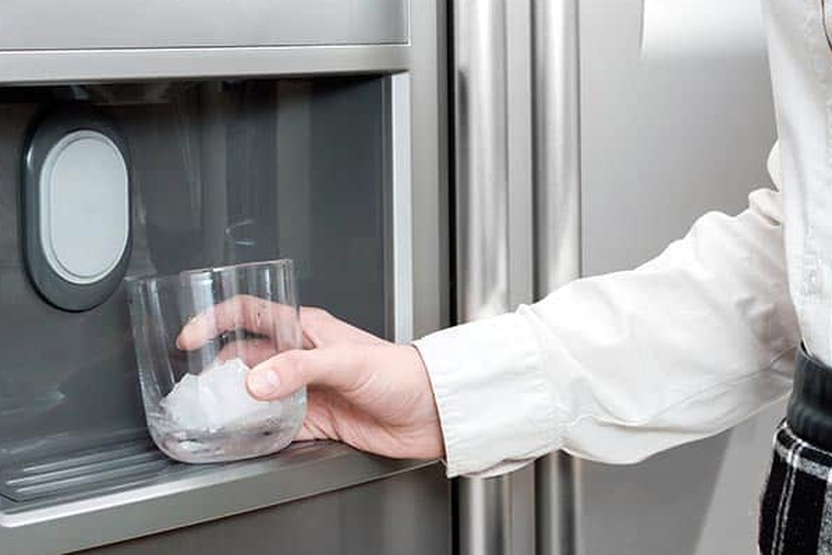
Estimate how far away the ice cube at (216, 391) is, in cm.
87.9
